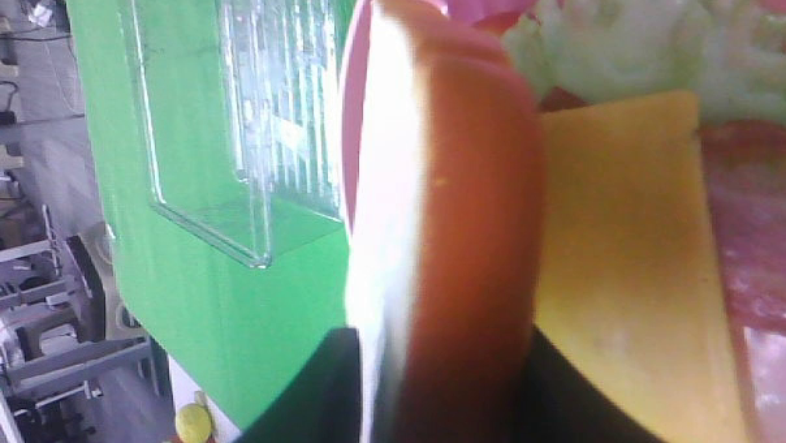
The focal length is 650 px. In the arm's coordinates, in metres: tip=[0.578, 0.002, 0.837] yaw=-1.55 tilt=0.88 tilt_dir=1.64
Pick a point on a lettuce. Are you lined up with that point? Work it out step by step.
Lettuce: at (692, 29)
Going straight down, the gripper lands at: (606, 270)
Error right in the picture ≈ 0.004 m
Error up in the picture ≈ 0.056 m
Picture right, in the arm's axes = (cos(yaw), sin(yaw)) = (cos(-1.55), sin(-1.55)) = (0.021, -1.000)
Picture up, in the arm's axes = (-sin(yaw), cos(yaw)) = (1.000, 0.021)
Move = error right × picture right + error up × picture up = 0.004 × (0.021, -1.000) + 0.056 × (1.000, 0.021) = (0.056, -0.003) m
New position = tip + move = (0.578, 0.002) + (0.056, -0.003) = (0.634, -0.001) m
Distance to move = √(0.056² + (-0.003)²) = 0.056 m
Lined up (within 0.02 m)? 0.056 ≥ 0.02, so no
